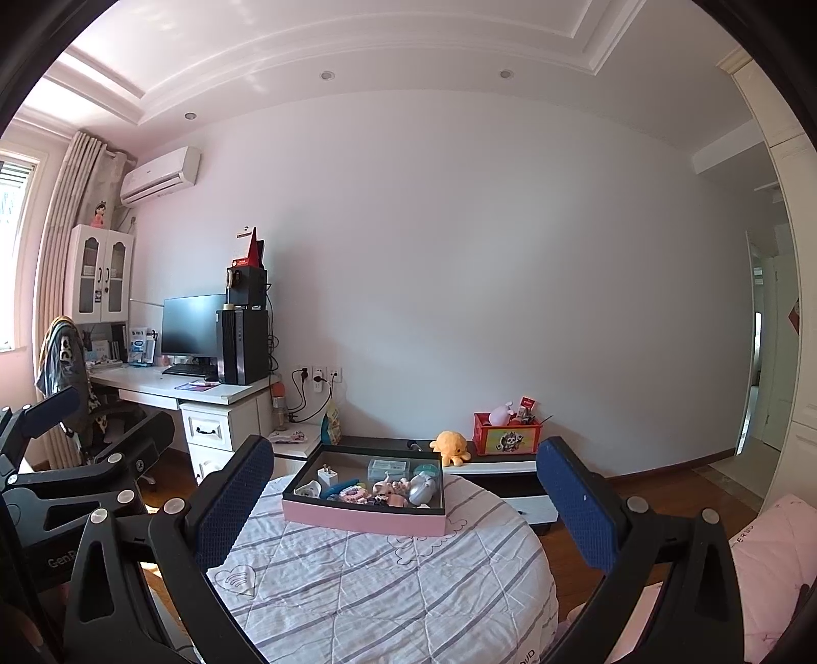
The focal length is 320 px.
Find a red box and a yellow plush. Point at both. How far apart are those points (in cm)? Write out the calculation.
Red box: at (506, 440), depth ≈ 144.6 cm
Yellow plush: at (451, 446), depth ≈ 138.1 cm
Difference in the image plane ≈ 28.8 cm
Depth difference = 144.6 - 138.1 = 6.5 cm
Distance = √(difference in the image plane² + depth difference²) = √(28.8² + 6.5²) = 29.5 cm
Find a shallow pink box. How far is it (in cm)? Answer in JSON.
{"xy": [363, 519], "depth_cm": 45.7}
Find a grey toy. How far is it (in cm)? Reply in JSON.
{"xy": [422, 487], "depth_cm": 54.1}
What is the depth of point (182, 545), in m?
0.053
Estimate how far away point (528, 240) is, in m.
1.581
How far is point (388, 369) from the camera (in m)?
1.661
